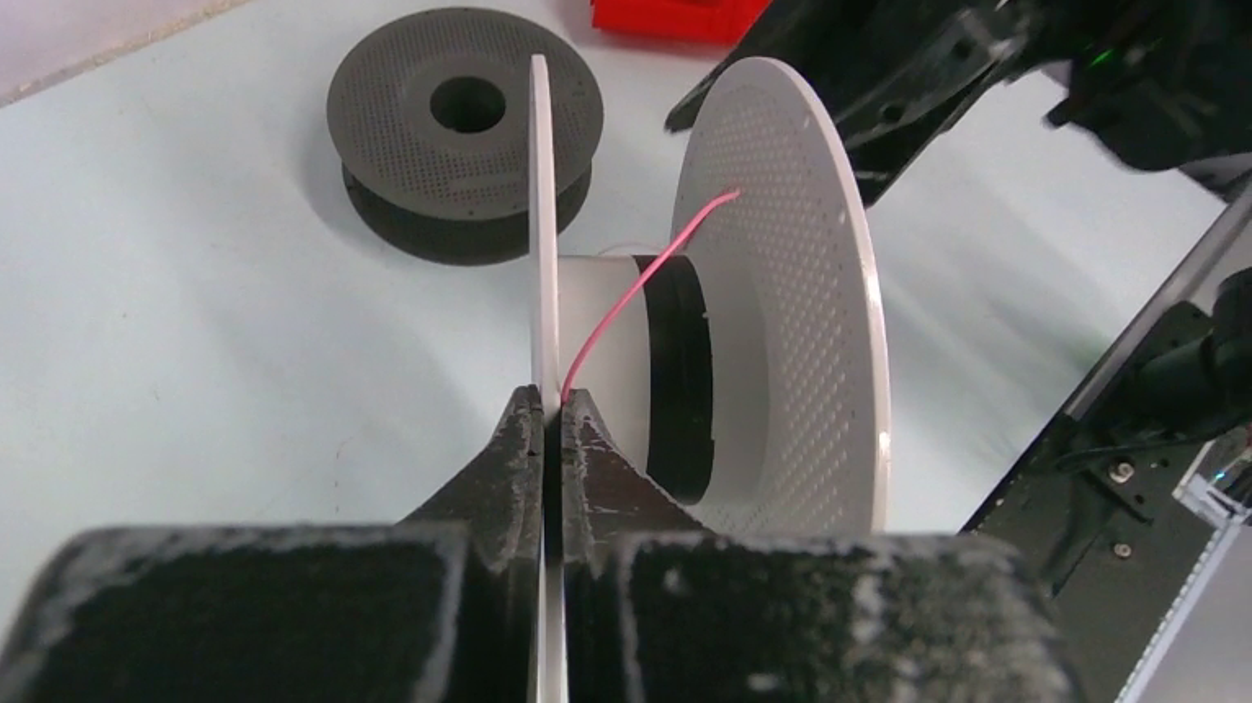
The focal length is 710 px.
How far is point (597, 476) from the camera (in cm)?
9.4
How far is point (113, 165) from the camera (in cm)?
53.6
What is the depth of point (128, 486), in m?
0.434
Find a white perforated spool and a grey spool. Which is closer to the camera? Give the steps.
White perforated spool: at (777, 249), depth ≈ 18.2 cm
Grey spool: at (430, 80), depth ≈ 51.7 cm
Depths: 18.2 < 51.7
Closer: white perforated spool
